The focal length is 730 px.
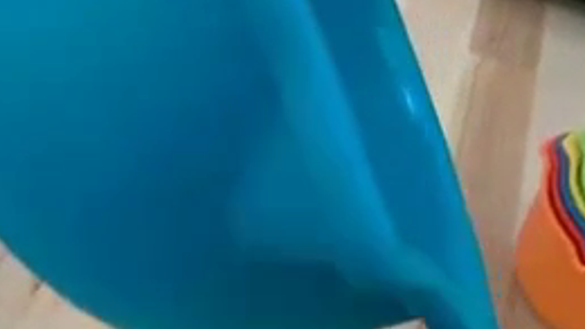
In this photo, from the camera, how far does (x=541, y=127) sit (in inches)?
15.26

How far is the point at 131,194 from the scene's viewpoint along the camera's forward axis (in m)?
0.078

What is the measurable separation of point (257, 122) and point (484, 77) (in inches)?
14.21

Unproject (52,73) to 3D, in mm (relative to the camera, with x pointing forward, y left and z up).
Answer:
(75, 22, 8)

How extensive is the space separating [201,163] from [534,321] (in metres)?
0.255

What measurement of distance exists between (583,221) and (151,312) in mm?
213

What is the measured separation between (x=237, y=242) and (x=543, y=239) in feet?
0.730

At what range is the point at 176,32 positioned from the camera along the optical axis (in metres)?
0.071

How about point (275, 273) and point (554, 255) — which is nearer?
point (275, 273)

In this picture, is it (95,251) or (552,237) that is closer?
(95,251)

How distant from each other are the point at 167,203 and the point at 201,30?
18mm

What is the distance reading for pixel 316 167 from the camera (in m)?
0.070

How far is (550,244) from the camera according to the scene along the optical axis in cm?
26.7

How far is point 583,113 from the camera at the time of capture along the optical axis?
401 mm

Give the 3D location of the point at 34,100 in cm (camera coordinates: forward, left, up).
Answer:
(7.6, 2.4, 0.6)

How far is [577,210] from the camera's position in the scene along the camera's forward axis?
0.852 ft

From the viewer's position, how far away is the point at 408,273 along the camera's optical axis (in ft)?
0.223

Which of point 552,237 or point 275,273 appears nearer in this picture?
point 275,273

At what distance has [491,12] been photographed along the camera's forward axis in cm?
45.7

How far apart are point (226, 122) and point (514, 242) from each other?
278mm

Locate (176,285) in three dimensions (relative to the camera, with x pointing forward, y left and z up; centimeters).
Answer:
(8.0, 1.2, -1.3)
